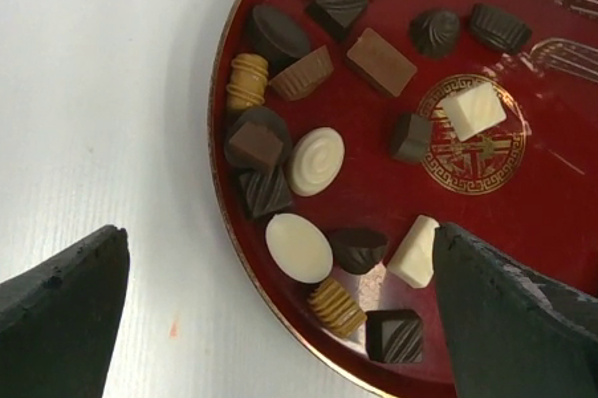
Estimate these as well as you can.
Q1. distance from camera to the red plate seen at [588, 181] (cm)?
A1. Close to 34.1 cm.

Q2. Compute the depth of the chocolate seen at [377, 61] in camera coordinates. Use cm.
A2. It's about 30.7 cm away.

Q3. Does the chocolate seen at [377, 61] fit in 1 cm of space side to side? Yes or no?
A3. no

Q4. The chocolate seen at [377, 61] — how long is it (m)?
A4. Around 0.035 m, longest side.

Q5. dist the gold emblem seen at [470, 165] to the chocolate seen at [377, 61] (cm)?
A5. Around 8.2 cm, point to point.

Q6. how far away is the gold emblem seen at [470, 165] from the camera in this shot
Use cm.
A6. Approximately 32.8 cm.

